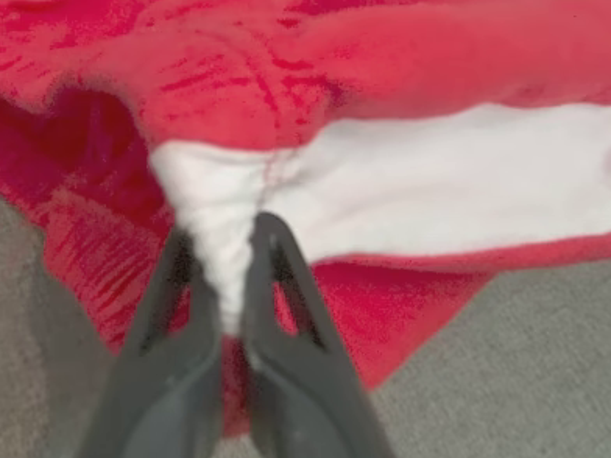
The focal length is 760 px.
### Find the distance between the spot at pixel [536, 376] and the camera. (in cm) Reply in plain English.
The spot at pixel [536, 376] sits 25.4cm from the camera.

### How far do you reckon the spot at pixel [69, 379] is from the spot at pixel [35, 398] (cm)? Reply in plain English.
The actual distance between the spot at pixel [69, 379] and the spot at pixel [35, 398] is close to 0.9cm.

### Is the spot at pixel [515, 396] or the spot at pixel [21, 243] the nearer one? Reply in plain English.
Of the spot at pixel [515, 396] and the spot at pixel [21, 243], the one in front from the camera's view is the spot at pixel [21, 243].

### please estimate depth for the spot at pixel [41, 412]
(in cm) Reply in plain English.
From where the picture was taken, the spot at pixel [41, 412] is about 18.6cm away.

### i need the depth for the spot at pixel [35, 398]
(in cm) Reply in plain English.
From the viewpoint of this photo, the spot at pixel [35, 398] is 18.6cm away.

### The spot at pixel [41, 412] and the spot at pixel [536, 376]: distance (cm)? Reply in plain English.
The distance of the spot at pixel [41, 412] from the spot at pixel [536, 376] is about 15.5cm.

